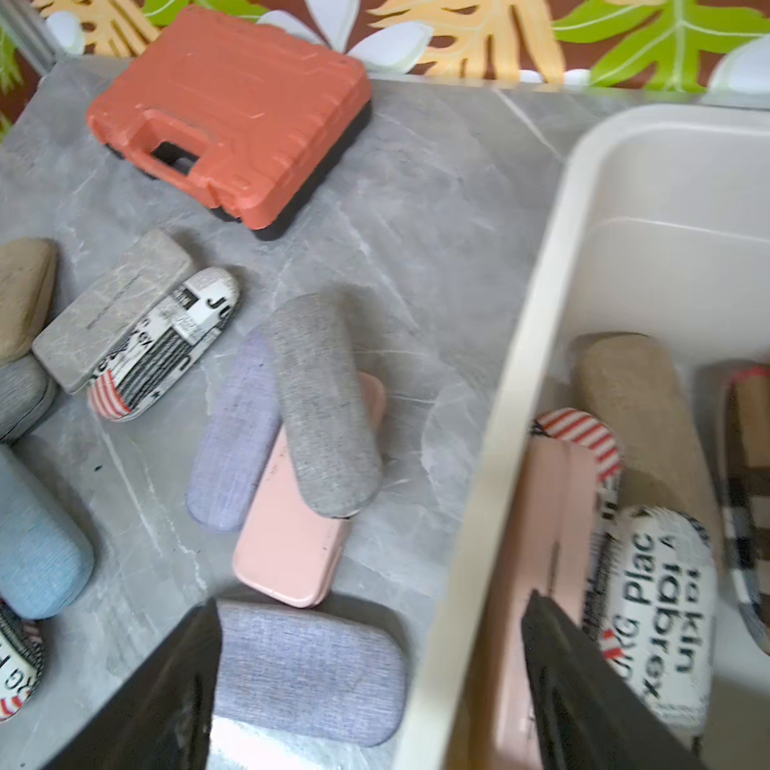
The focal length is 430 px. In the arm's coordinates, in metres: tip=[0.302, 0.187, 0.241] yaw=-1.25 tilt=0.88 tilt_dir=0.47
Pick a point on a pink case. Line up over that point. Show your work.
Pink case: at (290, 543)
Going straight down, the gripper lands at: (420, 598)
Gap right in the picture: about -0.086 m
Gap up in the picture: about 0.033 m
Picture right, in the arm's axes = (cos(yaw), sin(yaw)) = (cos(-1.25), sin(-1.25)) = (0.315, -0.949)
Picture up, in the arm's axes = (-sin(yaw), cos(yaw)) = (0.949, 0.315)
Move = gap right * picture right + gap up * picture up = -0.086 * (0.315, -0.949) + 0.033 * (0.949, 0.315) = (0.004, 0.092) m
New position = tip + move = (0.302, 0.187) + (0.004, 0.092) = (0.306, 0.279) m
Length of the move = sqrt(0.004^2 + 0.092^2) = 0.092 m
Lined up before moving (within 0.02 m)? 0.092 >= 0.02, so no
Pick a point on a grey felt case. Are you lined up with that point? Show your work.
Grey felt case: at (89, 327)
Going straight down, the gripper lands at: (420, 598)
Gap right in the picture: about -0.290 m
Gap up in the picture: about 0.210 m
Picture right, in the arm's axes = (cos(yaw), sin(yaw)) = (cos(-1.25), sin(-1.25)) = (0.315, -0.949)
Picture up, in the arm's axes = (-sin(yaw), cos(yaw)) = (0.949, 0.315)
Move = gap right * picture right + gap up * picture up = -0.290 * (0.315, -0.949) + 0.210 * (0.949, 0.315) = (0.108, 0.341) m
New position = tip + move = (0.302, 0.187) + (0.108, 0.341) = (0.410, 0.528) m
Length of the move = sqrt(0.108^2 + 0.341^2) = 0.358 m
Lined up (within 0.02 m)? 0.358 >= 0.02, so no
